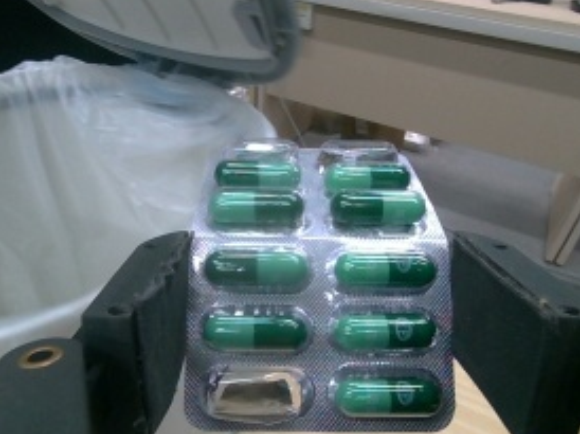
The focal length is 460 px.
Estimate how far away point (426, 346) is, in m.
0.093
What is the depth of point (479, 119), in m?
1.425
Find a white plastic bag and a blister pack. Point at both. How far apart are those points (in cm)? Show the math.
White plastic bag: at (7, 176), depth: about 28.1 cm
Blister pack: at (318, 303), depth: about 9.6 cm
Offset across the image: about 18.1 cm
Depth offset = 28.1 - 9.6 = 18.5 cm
Distance = sqrt(offset across the image^2 + depth offset^2) = sqrt(18.1^2 + 18.5^2) = 25.9 cm
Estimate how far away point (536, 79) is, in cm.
128.9
